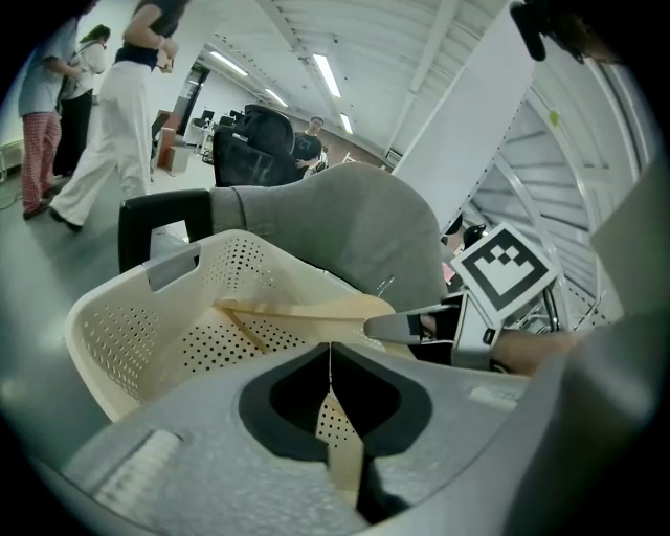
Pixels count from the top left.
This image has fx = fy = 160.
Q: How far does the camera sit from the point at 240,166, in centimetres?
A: ~59.5 cm.
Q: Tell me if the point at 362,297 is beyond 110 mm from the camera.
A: Yes.
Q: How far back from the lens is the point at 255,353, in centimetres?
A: ~22.5 cm.
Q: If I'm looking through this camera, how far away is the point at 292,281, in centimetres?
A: ~25.6 cm.
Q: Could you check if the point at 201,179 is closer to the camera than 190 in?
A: Yes.
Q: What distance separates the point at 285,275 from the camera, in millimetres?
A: ~254 mm.
